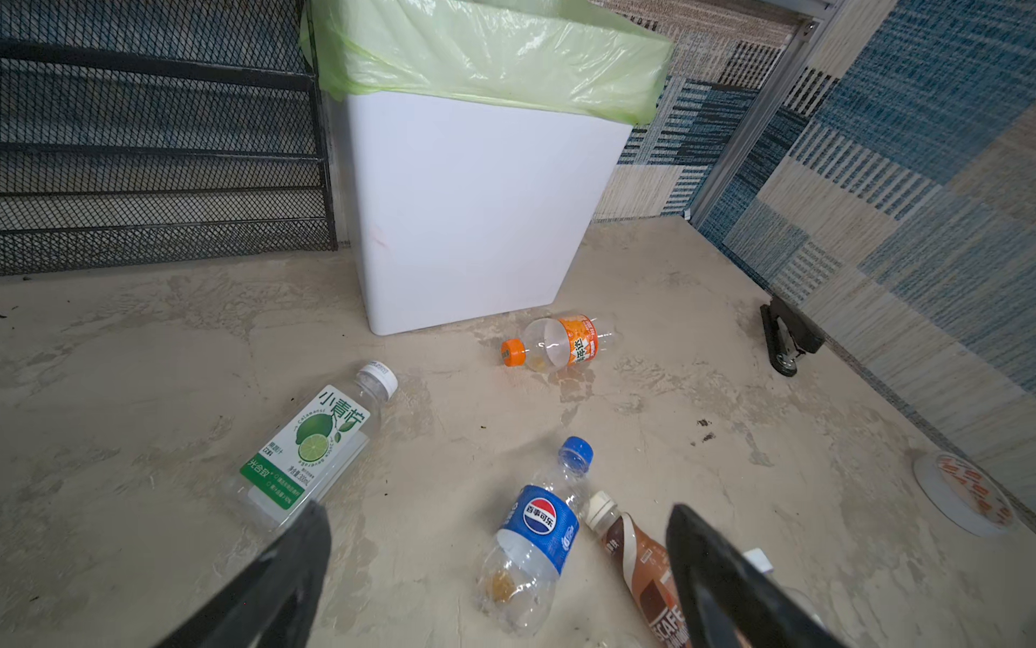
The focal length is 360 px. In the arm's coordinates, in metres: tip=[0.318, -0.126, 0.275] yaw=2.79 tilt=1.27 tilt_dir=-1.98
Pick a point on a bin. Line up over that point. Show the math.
Bin: at (498, 98)
Where the gripper would land: (427, 646)
Gap right in the image: about 0.001 m
Gap up in the image: about 0.287 m
Image right, in the arm's axes = (cos(yaw), sin(yaw)) = (cos(2.79), sin(2.79)) = (-0.939, 0.344)
Image up, in the arm's axes = (-sin(yaw), cos(yaw)) = (-0.344, -0.939)
Move = gap right * image right + gap up * image up = 0.001 * (-0.939, 0.344) + 0.287 * (-0.344, -0.939) = (-0.100, -0.269) m
Target = tip + move = (0.318, -0.126) + (-0.100, -0.269) = (0.218, -0.395) m
Length of the move = sqrt((-0.100)^2 + (-0.269)^2) = 0.287 m
Lined up before the move (within 0.02 m)? 0.287 >= 0.02, so no
